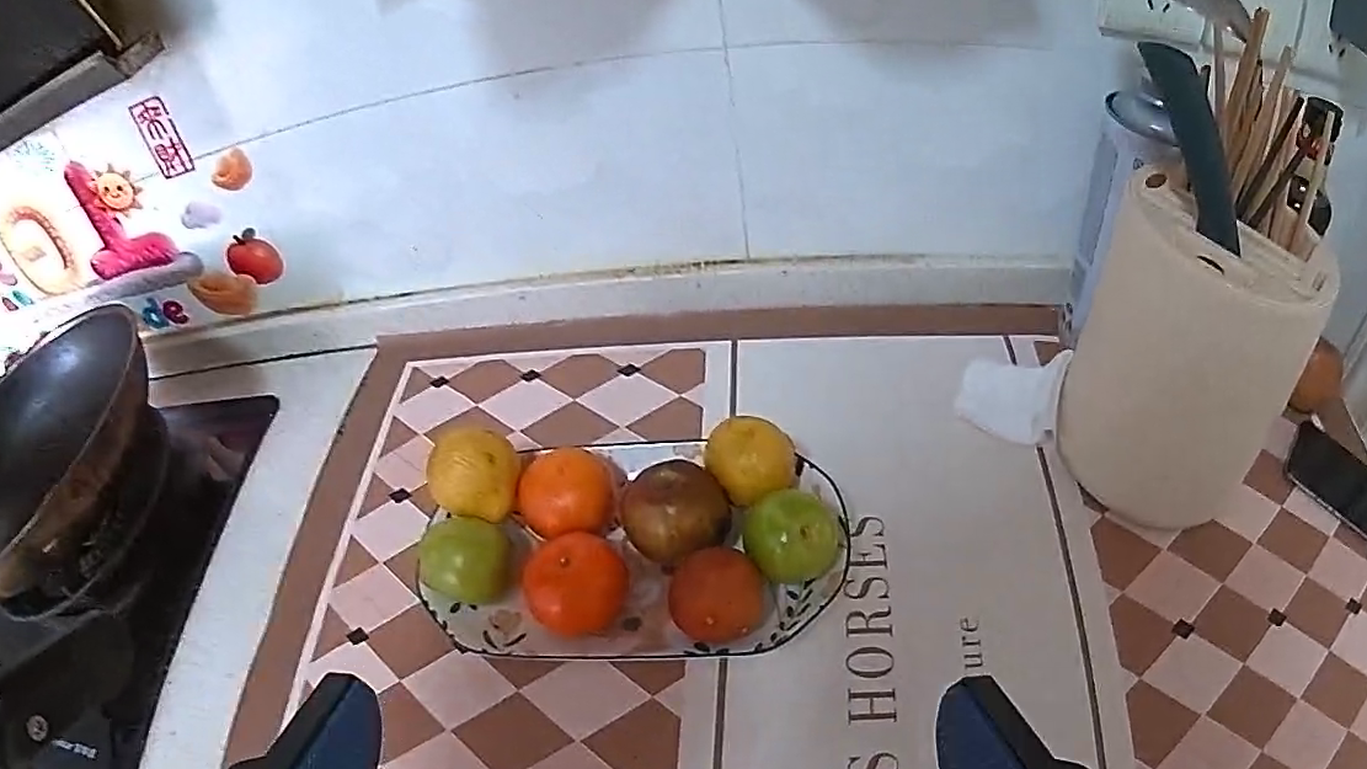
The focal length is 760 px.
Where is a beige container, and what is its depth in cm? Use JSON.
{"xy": [1197, 341], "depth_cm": 33.6}
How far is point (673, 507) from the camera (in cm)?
44.6
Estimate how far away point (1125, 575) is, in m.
0.43
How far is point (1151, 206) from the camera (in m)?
0.35
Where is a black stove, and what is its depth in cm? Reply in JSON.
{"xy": [144, 557], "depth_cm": 54.8}
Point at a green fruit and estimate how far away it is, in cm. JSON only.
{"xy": [794, 540], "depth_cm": 42.2}
